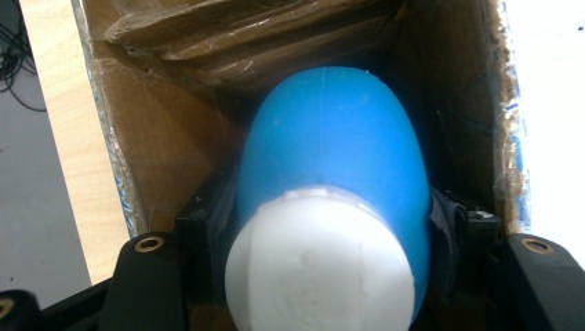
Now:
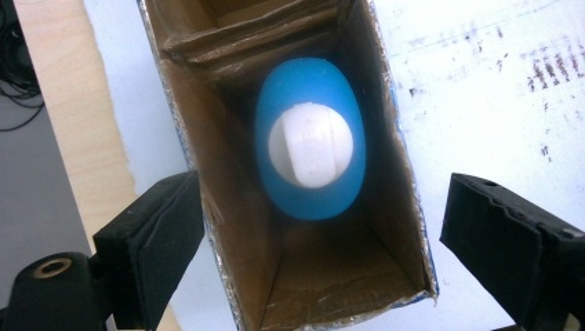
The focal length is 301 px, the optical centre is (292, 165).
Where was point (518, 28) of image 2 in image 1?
out of view
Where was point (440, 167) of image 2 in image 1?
hidden
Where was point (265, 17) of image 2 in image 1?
out of view
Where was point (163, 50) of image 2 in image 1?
[105, 41]
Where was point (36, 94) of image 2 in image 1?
hidden
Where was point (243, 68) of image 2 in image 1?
[253, 67]
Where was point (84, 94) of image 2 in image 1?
[84, 86]
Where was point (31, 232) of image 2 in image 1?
[64, 211]
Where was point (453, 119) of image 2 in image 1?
[546, 143]
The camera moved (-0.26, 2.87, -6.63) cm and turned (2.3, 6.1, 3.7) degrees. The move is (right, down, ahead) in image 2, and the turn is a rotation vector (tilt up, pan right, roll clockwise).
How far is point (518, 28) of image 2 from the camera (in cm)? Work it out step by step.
Same point in image 1: out of view, so can't triangulate
Estimated depth ≈ 29.5 cm
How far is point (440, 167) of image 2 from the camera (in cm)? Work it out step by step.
Same point in image 1: hidden, so can't triangulate
Estimated depth ≈ 30.2 cm
